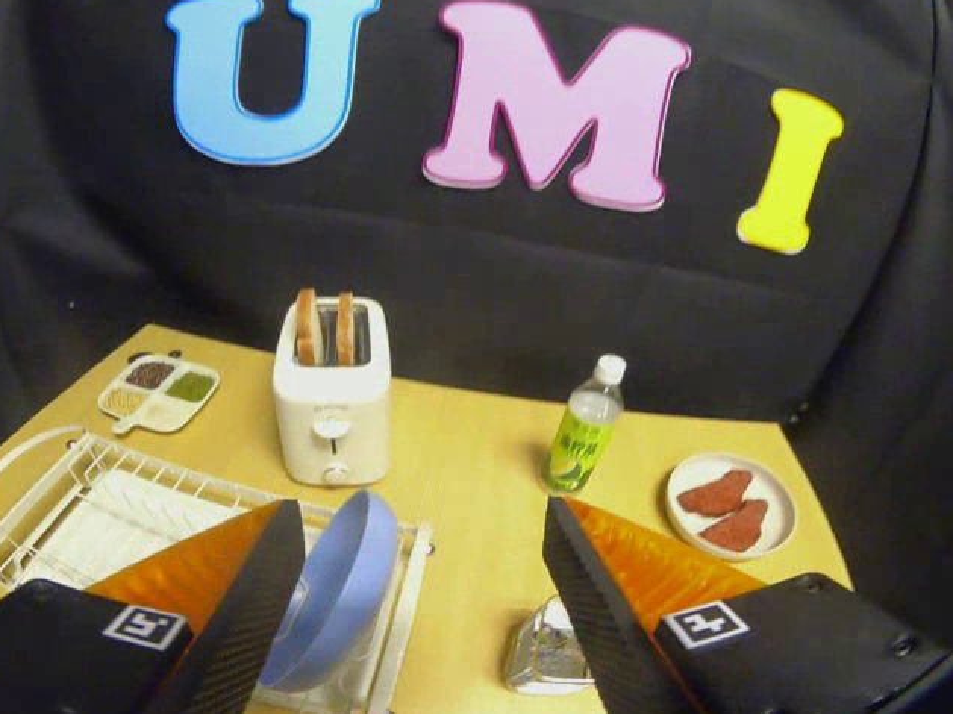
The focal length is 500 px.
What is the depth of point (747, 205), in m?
0.655
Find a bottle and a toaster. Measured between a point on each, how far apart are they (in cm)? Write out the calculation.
Bottle: pixel (593, 410), depth: about 48.5 cm
Toaster: pixel (331, 397), depth: about 45.9 cm
Offset in the image plane: about 26.3 cm
Depth offset = 48.5 - 45.9 = 2.6 cm
Straight-line distance = sqrt(offset in the image plane^2 + depth offset^2) = sqrt(26.3^2 + 2.6^2) = 26.4 cm
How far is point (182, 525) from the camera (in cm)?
42.3
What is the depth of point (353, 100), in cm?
62.3
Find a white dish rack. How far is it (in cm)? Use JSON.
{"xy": [114, 501], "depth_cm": 42.6}
